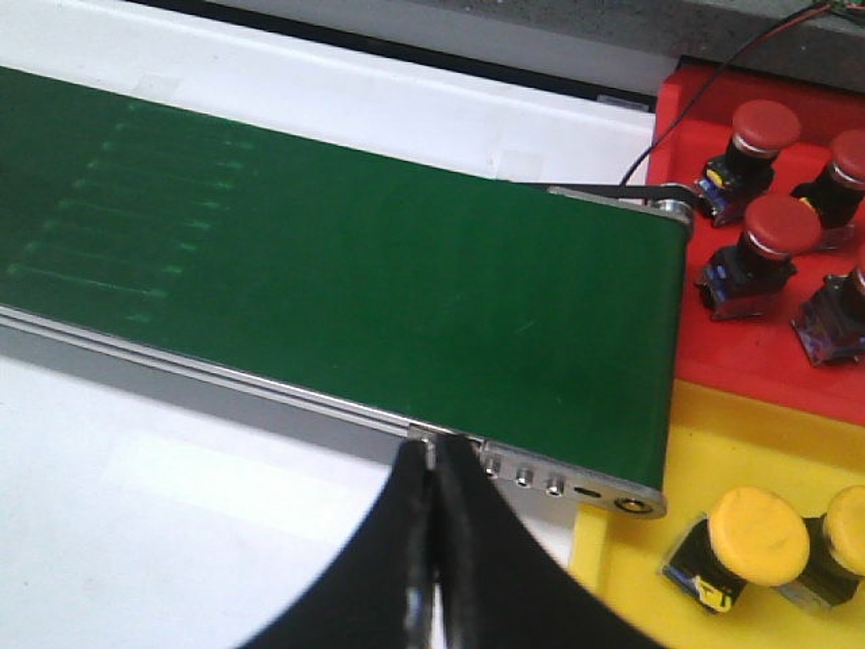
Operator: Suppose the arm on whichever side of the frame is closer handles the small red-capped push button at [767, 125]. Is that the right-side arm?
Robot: yes
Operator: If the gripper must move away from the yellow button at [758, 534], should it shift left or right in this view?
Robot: left
